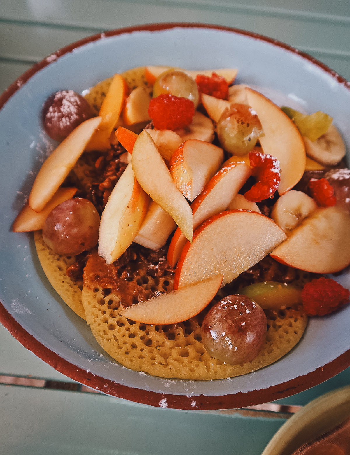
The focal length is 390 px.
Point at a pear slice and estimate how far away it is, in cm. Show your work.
Position in the image: (160, 182)
Opposite edges: (136, 139), (191, 241)
Apparent size = sqrt((191 - 136)^2 + (241 - 139)^2) = 116 px
Actual size ≈ 4.6 cm
Distance = focal length * actual size / apparent size = 390 * 4.6 / 116 = 15.5 cm
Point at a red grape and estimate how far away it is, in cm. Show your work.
Position in the image: (234, 330)
Opposite edges: (221, 360), (247, 297)
Apparent size = sqrt((247 - 221)^2 + (360 - 297)^2) = 68 px
Actual size ≈ 2.6 cm
Distance = focal length * actual size / apparent size = 390 * 2.6 / 68 = 14.9 cm
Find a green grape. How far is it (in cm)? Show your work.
Position in the image: (273, 294)
Opposite edges: (239, 291), (301, 297)
Apparent size = sqrt((301 - 239)^2 + (297 - 291)^2) = 62 px
Actual size ≈ 2.6 cm
Distance = focal length * actual size / apparent size = 390 * 2.6 / 62 = 16.4 cm
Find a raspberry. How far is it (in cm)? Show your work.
Position in the image: (263, 176)
Opposite edges: (260, 201), (266, 155)
Apparent size = sqrt((266 - 260)^2 + (201 - 155)^2) = 46 px
Actual size ≈ 2.0 cm
Distance = focal length * actual size / apparent size = 390 * 2.0 / 46 = 17.0 cm
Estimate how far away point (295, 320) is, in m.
0.165
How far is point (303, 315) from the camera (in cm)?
16.6
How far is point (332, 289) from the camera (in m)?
0.159
